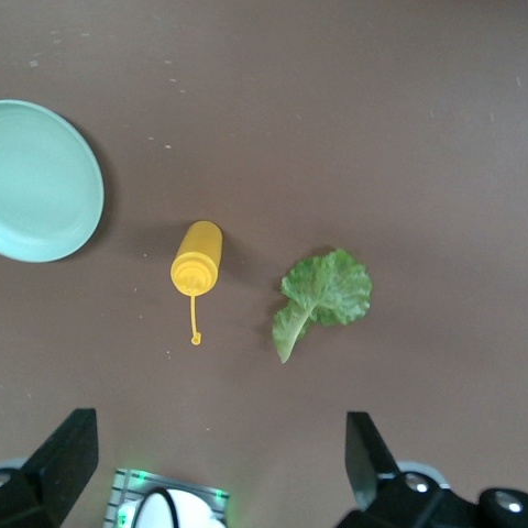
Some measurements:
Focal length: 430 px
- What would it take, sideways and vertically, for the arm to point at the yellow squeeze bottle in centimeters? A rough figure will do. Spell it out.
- four centimetres to the left, three centimetres up
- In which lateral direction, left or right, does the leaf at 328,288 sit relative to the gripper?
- right
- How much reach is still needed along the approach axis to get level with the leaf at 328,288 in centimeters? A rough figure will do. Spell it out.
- forty-one centimetres
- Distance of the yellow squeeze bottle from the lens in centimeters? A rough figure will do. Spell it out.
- forty-two centimetres
